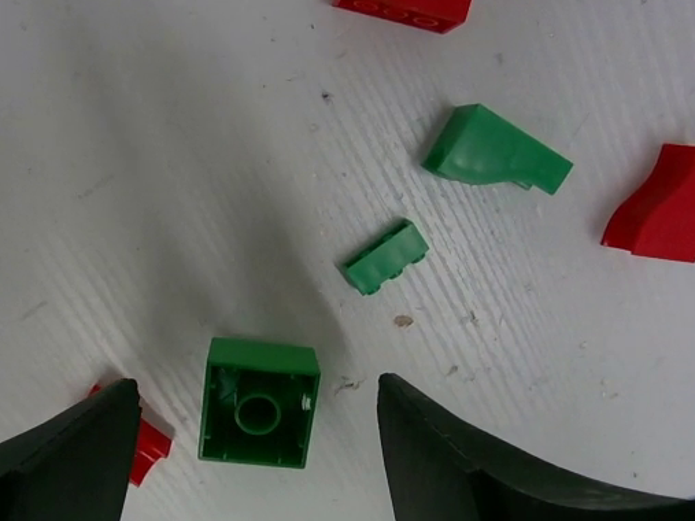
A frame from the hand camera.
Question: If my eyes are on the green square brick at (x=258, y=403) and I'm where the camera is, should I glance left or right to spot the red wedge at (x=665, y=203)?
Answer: right

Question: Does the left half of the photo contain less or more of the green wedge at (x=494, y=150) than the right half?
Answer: less

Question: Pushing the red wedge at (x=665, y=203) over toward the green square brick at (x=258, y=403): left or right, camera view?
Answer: left

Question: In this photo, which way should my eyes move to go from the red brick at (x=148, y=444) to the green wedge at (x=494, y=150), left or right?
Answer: right

